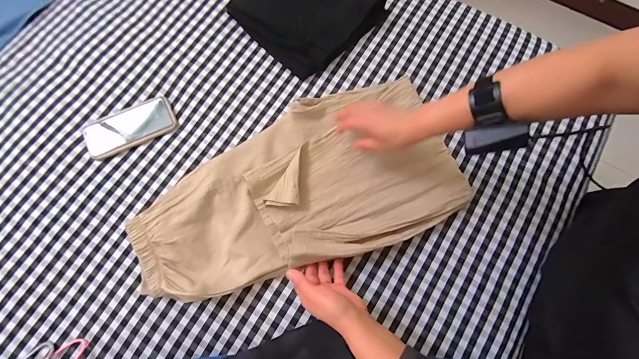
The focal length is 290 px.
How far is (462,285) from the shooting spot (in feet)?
1.698

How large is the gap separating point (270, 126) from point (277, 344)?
37.5 cm

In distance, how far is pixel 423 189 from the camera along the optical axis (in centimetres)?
54.8

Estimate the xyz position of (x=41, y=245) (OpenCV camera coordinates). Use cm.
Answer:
(-50.0, 11.8, 52.7)

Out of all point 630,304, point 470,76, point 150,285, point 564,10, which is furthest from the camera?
point 564,10

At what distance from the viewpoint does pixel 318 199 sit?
540 mm

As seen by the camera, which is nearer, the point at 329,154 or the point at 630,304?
the point at 630,304

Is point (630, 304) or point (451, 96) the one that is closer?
point (630, 304)

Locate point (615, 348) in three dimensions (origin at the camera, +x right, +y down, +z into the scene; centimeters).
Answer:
(22.8, 13.0, 22.6)

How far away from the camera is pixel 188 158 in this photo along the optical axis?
0.570 meters

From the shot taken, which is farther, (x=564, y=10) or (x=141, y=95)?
(x=564, y=10)

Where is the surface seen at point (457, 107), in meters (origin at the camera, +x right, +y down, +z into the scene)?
(0.184, -0.096, 0.392)

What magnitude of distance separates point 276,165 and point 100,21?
19.98 inches

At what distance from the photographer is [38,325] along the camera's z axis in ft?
1.646

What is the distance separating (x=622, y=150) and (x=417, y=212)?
0.401 meters

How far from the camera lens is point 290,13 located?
0.583 meters

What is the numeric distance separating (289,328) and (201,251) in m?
0.202

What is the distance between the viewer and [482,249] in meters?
0.536

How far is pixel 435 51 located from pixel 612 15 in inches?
69.88

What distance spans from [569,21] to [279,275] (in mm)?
2263

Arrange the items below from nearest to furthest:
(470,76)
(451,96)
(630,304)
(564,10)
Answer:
(630,304)
(451,96)
(470,76)
(564,10)

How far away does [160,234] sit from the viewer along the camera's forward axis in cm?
50.2

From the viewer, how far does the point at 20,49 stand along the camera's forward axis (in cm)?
62.4
